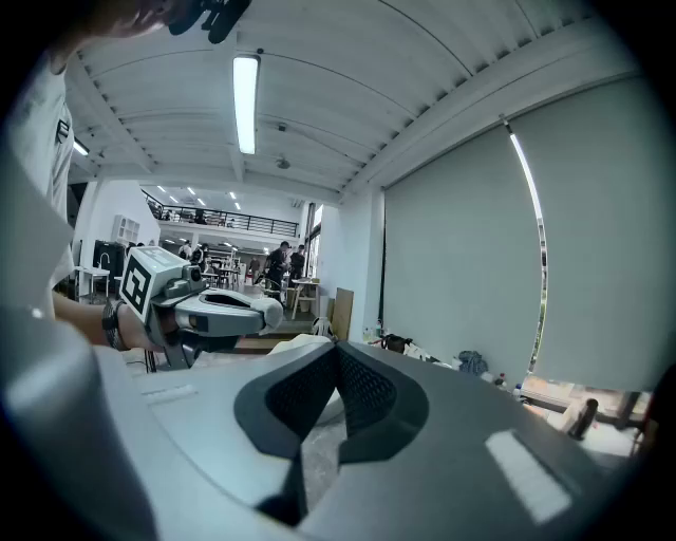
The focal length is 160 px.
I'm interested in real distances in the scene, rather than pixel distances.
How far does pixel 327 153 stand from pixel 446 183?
5.415 ft

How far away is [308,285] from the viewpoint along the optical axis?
130.62 inches

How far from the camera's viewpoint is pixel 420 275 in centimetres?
159.2

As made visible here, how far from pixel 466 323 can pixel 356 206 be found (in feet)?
7.489

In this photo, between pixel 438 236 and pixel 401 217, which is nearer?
pixel 438 236

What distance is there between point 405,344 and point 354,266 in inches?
53.17

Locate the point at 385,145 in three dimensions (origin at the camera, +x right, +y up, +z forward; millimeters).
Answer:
(641, 1574, 1801)

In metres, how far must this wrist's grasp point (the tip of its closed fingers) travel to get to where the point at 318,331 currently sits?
2.547

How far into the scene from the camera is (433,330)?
1341 millimetres

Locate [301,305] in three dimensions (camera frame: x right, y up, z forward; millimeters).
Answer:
(-850, -1024, 3709)

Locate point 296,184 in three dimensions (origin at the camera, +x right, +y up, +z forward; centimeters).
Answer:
(-79.0, 153.3, 287.1)

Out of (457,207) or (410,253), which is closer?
(457,207)

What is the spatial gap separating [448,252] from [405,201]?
935 mm

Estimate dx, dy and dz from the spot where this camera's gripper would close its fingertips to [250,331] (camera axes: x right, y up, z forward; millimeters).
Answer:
(-92, -25, 56)

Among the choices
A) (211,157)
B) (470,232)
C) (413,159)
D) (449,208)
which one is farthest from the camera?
(211,157)

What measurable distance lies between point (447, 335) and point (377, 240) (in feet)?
4.840

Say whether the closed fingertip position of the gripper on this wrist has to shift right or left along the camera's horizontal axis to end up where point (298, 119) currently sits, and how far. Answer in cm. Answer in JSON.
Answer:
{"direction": "left", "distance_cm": 44.1}

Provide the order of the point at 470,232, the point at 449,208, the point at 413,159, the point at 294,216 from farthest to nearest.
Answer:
1. the point at 294,216
2. the point at 413,159
3. the point at 449,208
4. the point at 470,232

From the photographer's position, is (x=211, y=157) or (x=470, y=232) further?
(x=211, y=157)

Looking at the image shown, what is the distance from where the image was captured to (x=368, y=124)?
1.494m

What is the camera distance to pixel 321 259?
13.079 ft

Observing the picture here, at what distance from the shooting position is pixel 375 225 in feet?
7.303

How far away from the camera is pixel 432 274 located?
4.766ft

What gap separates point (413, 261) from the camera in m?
1.710

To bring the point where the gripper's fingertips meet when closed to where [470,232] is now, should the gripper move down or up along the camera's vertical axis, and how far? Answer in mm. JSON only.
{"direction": "up", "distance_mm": 309}

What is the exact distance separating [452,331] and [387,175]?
81.80 inches

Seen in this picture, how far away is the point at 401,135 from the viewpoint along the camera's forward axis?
1530 millimetres
